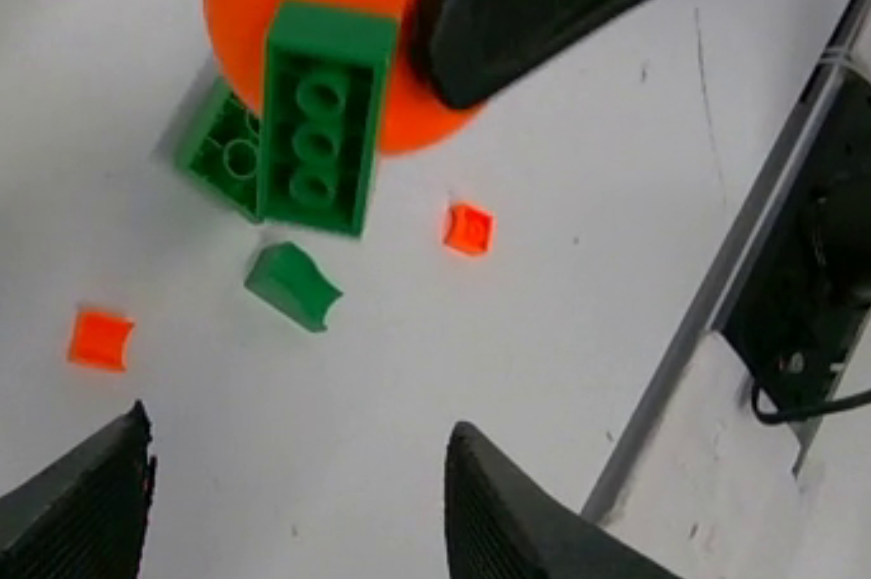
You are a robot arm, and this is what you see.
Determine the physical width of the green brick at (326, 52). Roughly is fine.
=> Just about 15 mm.
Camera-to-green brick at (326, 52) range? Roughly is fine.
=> It's roughly 123 mm from the lens.
